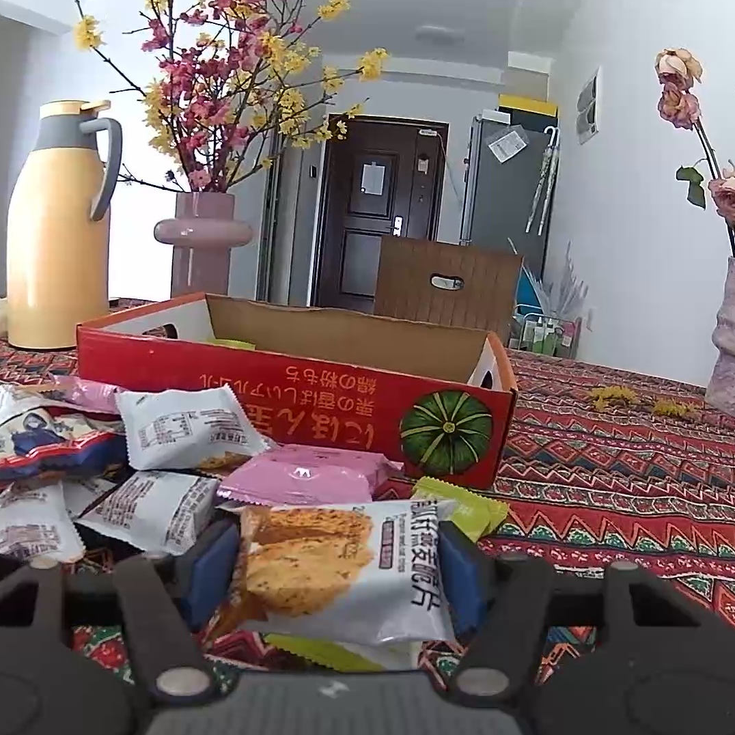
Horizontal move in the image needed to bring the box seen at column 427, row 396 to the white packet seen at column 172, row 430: left.
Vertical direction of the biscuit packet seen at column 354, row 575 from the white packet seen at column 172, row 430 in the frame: down
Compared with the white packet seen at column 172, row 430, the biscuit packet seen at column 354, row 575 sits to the right in the photo.
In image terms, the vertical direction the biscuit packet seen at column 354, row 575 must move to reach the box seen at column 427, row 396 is up.
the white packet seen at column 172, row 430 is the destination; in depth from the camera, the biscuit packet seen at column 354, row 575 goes farther
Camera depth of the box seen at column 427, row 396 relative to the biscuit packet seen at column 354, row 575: farther.
